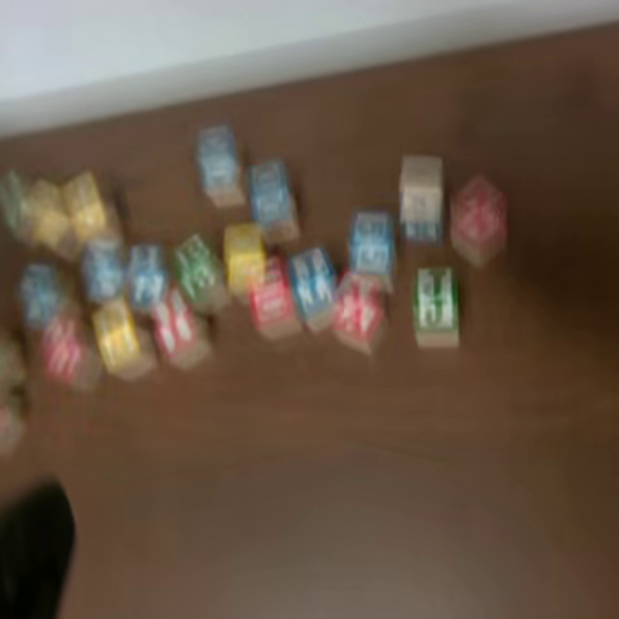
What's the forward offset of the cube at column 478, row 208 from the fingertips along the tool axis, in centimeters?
33.5 cm

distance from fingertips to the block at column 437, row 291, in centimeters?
31.7 cm

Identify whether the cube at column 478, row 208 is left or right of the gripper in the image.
right

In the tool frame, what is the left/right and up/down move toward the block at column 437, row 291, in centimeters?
6.9 cm right; 8.5 cm down

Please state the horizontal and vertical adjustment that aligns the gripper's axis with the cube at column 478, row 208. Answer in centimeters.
10.2 cm right; 3.4 cm down

